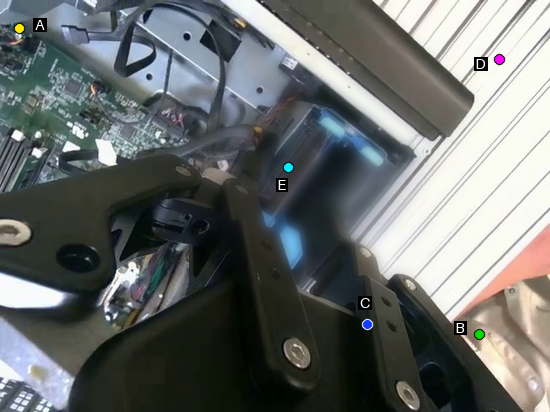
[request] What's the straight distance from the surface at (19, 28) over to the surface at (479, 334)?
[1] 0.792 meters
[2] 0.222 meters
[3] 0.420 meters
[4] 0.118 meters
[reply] 1
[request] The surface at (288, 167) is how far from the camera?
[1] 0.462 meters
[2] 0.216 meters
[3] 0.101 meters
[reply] 2
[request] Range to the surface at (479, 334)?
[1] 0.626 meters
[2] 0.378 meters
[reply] 1
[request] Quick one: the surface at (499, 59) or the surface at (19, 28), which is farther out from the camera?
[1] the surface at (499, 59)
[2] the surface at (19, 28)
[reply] 1
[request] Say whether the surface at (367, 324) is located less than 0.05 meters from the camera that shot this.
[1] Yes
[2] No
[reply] 2
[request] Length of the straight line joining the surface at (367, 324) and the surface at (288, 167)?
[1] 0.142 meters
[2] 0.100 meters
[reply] 1
